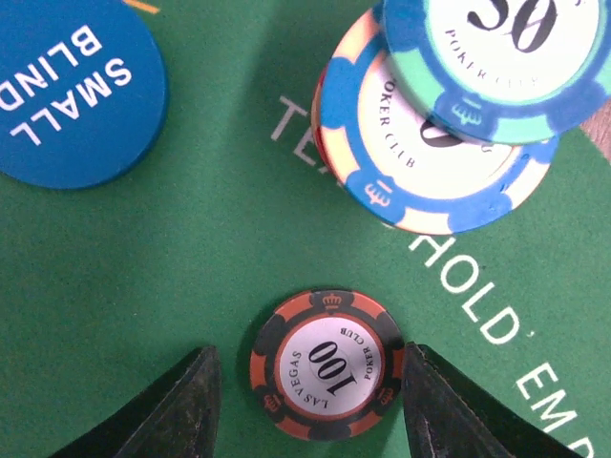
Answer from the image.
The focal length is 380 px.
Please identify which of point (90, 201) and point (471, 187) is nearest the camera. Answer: Point (471, 187)
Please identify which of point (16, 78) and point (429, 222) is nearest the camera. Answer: Point (429, 222)
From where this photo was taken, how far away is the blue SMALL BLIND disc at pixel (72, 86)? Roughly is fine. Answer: 0.09 m
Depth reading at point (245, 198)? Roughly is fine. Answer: 0.09 m
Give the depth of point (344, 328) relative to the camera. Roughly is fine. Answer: 0.09 m
